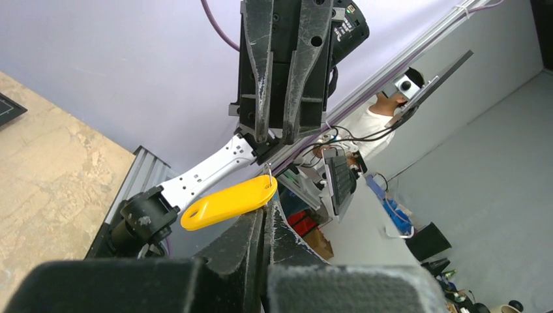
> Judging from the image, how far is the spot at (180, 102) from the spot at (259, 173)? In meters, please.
0.29
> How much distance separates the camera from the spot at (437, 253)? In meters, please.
2.33
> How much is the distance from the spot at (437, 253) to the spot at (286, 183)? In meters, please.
1.69
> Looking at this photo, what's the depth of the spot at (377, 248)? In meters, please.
2.53
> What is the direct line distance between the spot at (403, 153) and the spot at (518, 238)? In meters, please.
1.21
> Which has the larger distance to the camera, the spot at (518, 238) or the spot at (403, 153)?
spot at (403, 153)
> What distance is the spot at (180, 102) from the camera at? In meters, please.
0.71
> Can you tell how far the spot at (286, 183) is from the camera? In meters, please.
1.44
